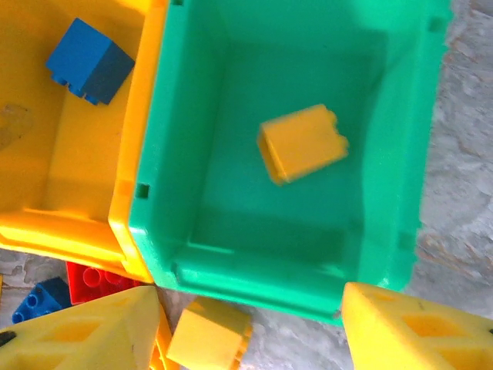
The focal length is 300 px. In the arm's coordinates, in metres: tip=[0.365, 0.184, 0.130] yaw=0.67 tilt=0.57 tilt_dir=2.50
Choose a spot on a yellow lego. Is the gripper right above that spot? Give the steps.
Yellow lego: at (209, 335)
Going straight down, the gripper lands at: (273, 258)
Gap right in the image ~ -0.037 m
Gap up in the image ~ -0.043 m
Image right, in the arm's axes = (cos(yaw), sin(yaw)) = (cos(0.67), sin(0.67)) = (0.784, 0.621)
Image up, in the arm's axes = (-sin(yaw), cos(yaw)) = (-0.621, 0.784)
Move = gap right * image right + gap up * image up = -0.037 * (0.784, 0.621) + (-0.043) * (-0.621, 0.784) = (-0.002, -0.057) m
New position = tip + move = (0.365, 0.184) + (-0.002, -0.057) = (0.363, 0.127) m
Length of the move = sqrt((-0.002)**2 + (-0.057)**2) = 0.057 m
Lined up (within 0.02 m)? 0.057 >= 0.02, so no
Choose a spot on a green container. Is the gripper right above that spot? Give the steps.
Green container: at (385, 154)
Going straight down, the gripper lands at: (273, 258)
Gap right in the image ~ 0.057 m
Gap up in the image ~ 0.053 m
Image right, in the arm's axes = (cos(yaw), sin(yaw)) = (cos(0.67), sin(0.67)) = (0.784, 0.621)
Image up, in the arm's axes = (-sin(yaw), cos(yaw)) = (-0.621, 0.784)
Move = gap right * image right + gap up * image up = 0.057 * (0.784, 0.621) + 0.053 * (-0.621, 0.784) = (0.012, 0.077) m
New position = tip + move = (0.365, 0.184) + (0.012, 0.077) = (0.377, 0.261) m
Length of the move = sqrt(0.012**2 + 0.077**2) = 0.078 m
Lined up (within 0.02 m)? 0.078 >= 0.02, so no
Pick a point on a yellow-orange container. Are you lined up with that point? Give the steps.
Yellow-orange container: at (46, 186)
Going straight down, the gripper lands at: (273, 258)
Gap right in the image ~ -0.169 m
Gap up in the image ~ 0.049 m
Image right, in the arm's axes = (cos(yaw), sin(yaw)) = (cos(0.67), sin(0.67)) = (0.784, 0.621)
Image up, in the arm's axes = (-sin(yaw), cos(yaw)) = (-0.621, 0.784)
Move = gap right * image right + gap up * image up = -0.169 * (0.784, 0.621) + 0.049 * (-0.621, 0.784) = (-0.163, -0.067) m
New position = tip + move = (0.365, 0.184) + (-0.163, -0.067) = (0.202, 0.117) m
Length of the move = sqrt((-0.163)**2 + (-0.067)**2) = 0.176 m
Lined up (within 0.02 m)? 0.176 >= 0.02, so no
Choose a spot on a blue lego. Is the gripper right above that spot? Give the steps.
Blue lego: at (88, 61)
Going straight down, the gripper lands at: (273, 258)
Gap right in the image ~ -0.114 m
Gap up in the image ~ 0.126 m
Image right, in the arm's axes = (cos(yaw), sin(yaw)) = (cos(0.67), sin(0.67)) = (0.784, 0.621)
Image up, in the arm's axes = (-sin(yaw), cos(yaw)) = (-0.621, 0.784)
Move = gap right * image right + gap up * image up = -0.114 * (0.784, 0.621) + 0.126 * (-0.621, 0.784) = (-0.168, 0.028) m
New position = tip + move = (0.365, 0.184) + (-0.168, 0.028) = (0.197, 0.212) m
Length of the move = sqrt((-0.168)**2 + 0.028**2) = 0.170 m
Lined up (within 0.02 m)? 0.170 >= 0.02, so no
